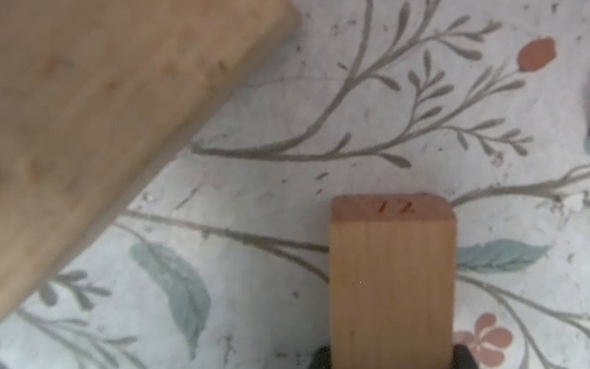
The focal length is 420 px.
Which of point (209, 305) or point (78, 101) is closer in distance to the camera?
point (78, 101)

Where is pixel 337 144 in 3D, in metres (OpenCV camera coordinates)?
(0.010, -0.008, 0.091)

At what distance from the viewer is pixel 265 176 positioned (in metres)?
0.094

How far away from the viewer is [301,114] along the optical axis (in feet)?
0.294

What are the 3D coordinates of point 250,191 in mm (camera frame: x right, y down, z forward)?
(-8, 1, 95)

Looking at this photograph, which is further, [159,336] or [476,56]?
[159,336]

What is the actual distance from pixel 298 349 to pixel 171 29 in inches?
2.90

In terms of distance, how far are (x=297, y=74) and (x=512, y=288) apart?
7.0cm

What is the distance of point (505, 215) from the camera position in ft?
0.304

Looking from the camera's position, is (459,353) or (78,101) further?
(459,353)

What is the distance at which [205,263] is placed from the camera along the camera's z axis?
100mm

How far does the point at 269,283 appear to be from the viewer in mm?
101

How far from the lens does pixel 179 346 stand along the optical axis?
106 millimetres

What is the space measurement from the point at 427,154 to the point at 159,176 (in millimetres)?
56

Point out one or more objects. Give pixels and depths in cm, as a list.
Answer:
- floral tabletop (439, 15): 8.2 cm
- narrow wood block (394, 314): 8.5 cm

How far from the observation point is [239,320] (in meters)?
0.104

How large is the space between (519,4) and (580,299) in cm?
7.0

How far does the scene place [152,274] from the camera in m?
0.102
